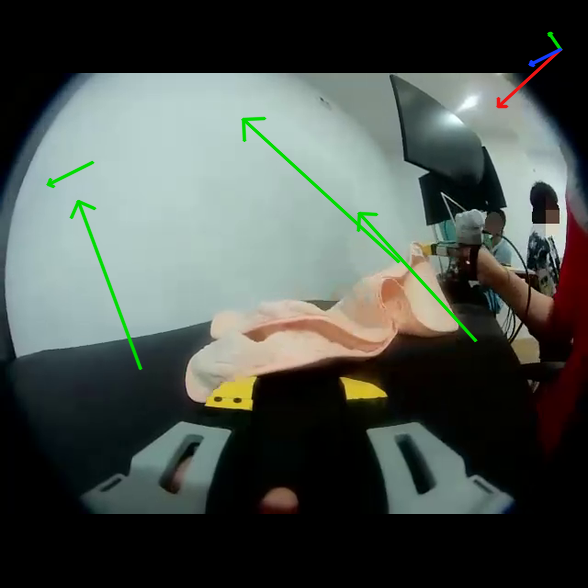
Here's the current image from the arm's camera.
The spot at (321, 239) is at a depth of 89.9 cm.
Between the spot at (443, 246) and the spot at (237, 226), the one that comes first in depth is the spot at (443, 246).
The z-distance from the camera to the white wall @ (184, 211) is 46.5 cm.
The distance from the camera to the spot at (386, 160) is 168.7 cm.
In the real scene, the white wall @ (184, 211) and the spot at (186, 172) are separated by 14.1 cm, point to point.
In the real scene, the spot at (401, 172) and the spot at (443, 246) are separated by 238.6 cm, point to point.
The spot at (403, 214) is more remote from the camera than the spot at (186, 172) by 144.2 cm.
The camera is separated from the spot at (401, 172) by 193.9 cm.
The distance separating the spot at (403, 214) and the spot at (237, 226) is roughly 203.9 cm.
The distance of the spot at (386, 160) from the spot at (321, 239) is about 174.0 cm.
